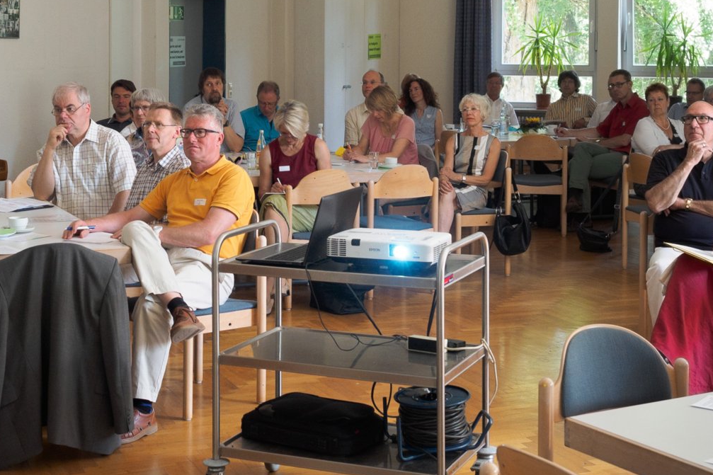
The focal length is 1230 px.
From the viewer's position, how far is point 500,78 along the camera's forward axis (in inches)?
520

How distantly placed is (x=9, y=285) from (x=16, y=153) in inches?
208

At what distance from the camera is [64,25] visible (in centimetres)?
978

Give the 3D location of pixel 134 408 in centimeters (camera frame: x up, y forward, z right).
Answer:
(-68, 483, -88)

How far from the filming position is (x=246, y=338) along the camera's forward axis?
6316 mm

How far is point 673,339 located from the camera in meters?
5.18

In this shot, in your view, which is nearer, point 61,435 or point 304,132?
point 61,435

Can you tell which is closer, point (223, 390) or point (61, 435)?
point (61, 435)

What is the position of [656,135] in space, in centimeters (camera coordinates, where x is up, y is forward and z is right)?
(83, 1015, 242)

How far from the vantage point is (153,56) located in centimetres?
1108

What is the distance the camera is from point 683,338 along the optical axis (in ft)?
16.9

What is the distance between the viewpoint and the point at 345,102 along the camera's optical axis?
1403 centimetres

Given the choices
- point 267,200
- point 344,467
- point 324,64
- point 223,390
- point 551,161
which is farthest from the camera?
point 324,64

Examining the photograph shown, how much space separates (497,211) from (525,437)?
3.87 metres

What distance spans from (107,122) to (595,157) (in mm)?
4587

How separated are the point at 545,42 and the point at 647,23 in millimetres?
1185

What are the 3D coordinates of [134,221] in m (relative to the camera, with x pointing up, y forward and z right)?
(0.06, 5.00, -0.92)

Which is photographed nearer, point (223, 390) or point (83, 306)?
point (83, 306)

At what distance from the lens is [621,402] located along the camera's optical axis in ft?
11.1

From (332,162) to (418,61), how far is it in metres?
6.80

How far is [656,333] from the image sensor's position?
5208 mm

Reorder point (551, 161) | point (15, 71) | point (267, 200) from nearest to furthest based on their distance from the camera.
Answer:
point (267, 200) < point (15, 71) < point (551, 161)

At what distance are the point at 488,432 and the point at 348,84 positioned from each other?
9815 mm
